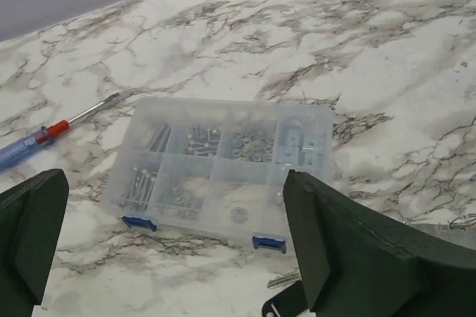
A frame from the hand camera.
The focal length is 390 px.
The red-and-blue-handled screwdriver at <34, 141>, left or right of the fingertips, and how much?
(a) left 7.1 inches
(b) right 7.1 inches
(a)

tcp to the black tag at <285, 309> along the approach axis, how far
(in inches)
0.4 inches

Along the approach direction, how far is the red-and-blue-handled screwdriver at <34, 141> past the fingertips?
(a) 5.0 inches
(b) 8.1 inches
(b)

Check: the black tag at <285, 309> lies to the left of the end effector?
(a) Yes
(b) No
(b)

